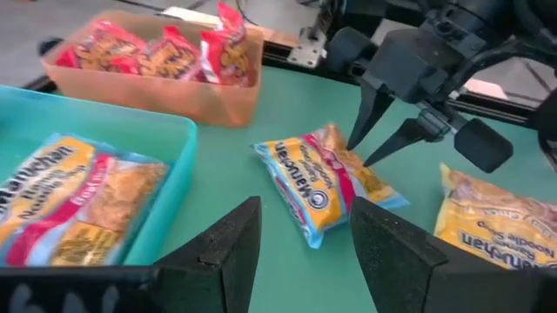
If the gripper ignored the item closer to the image's top edge, which of the multicoloured pack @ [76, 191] or the multicoloured packet @ [110, 43] would it pick?
[A] the multicoloured packet [B] the multicoloured pack
B
If arms enter from the left and right edges of the photo and the nearer arm always does the grasp, should the left arm take the multicoloured pack?
[A] yes [B] no
A
Should the camera pan left to bring the multicoloured pack to the centre of the shot?
[A] yes [B] no
A
